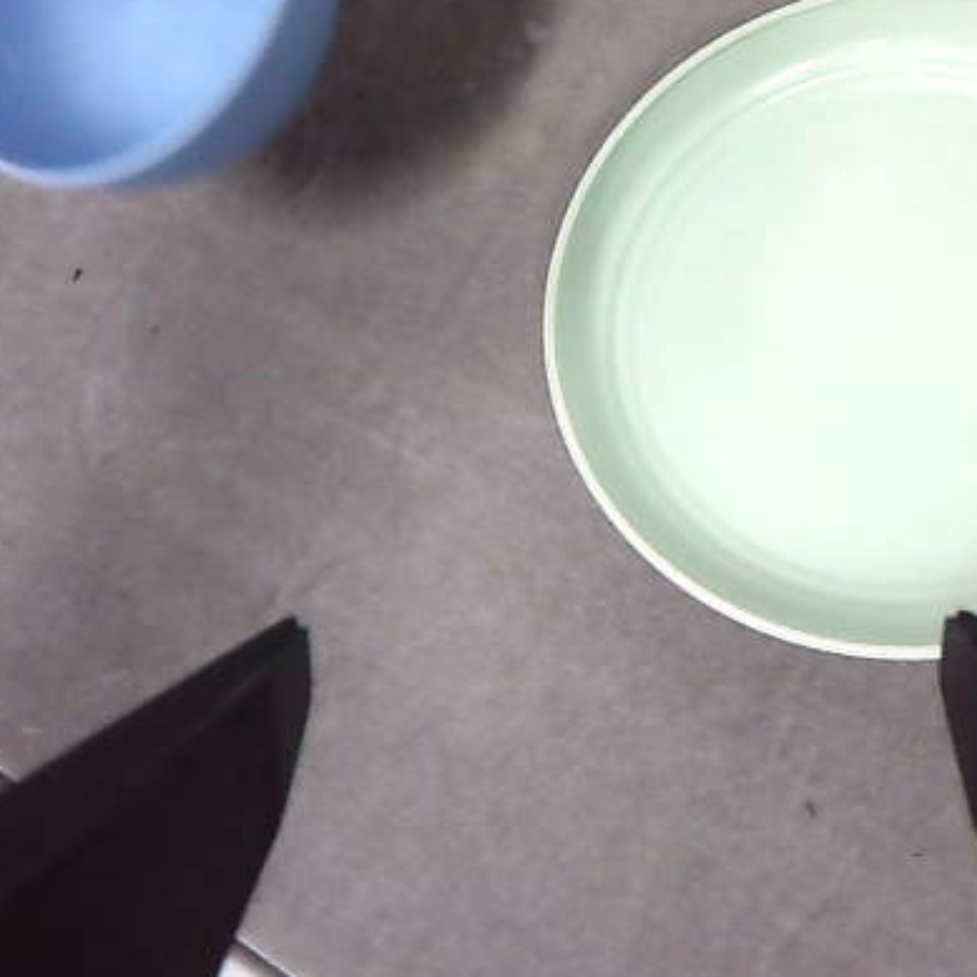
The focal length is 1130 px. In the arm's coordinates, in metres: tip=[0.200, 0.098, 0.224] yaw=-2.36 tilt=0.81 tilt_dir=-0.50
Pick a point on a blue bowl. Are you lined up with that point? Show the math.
Blue bowl: pixel (129, 31)
Spot straight below the gripper: (838, 774)
Error right in the picture ≈ -0.220 m
Error up in the picture ≈ 0.242 m
Picture right, in the arm's axes = (cos(yaw), sin(yaw)) = (cos(-2.36), sin(-2.36)) = (-0.710, -0.704)
Picture up, in the arm's axes = (-sin(yaw), cos(yaw)) = (0.704, -0.710)
Move = error right × picture right + error up × picture up = -0.220 × (-0.710, -0.704) + 0.242 × (0.704, -0.710) = (0.327, -0.017) m
New position = tip + move = (0.200, 0.098) + (0.327, -0.017) = (0.527, 0.081) m
Length of the move = √(0.327² + (-0.017)²) = 0.327 m
Lined up (within 0.02 m)? 0.327 ≥ 0.02, so no
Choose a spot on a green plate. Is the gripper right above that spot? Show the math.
Green plate: pixel (920, 295)
Spot straight below the gripper: (838, 774)
Error right in the picture ≈ 0.034 m
Error up in the picture ≈ 0.134 m
Picture right, in the arm's axes = (cos(yaw), sin(yaw)) = (cos(-2.36), sin(-2.36)) = (-0.710, -0.704)
Picture up, in the arm's axes = (-sin(yaw), cos(yaw)) = (0.704, -0.710)
Move = error right × picture right + error up × picture up = 0.034 × (-0.710, -0.704) + 0.134 × (0.704, -0.710) = (0.070, -0.119) m
New position = tip + move = (0.200, 0.098) + (0.070, -0.119) = (0.270, -0.021) m
Length of the move = √(0.070² + (-0.119)²) = 0.138 m
Lined up (within 0.02 m)? 0.138 ≥ 0.02, so no
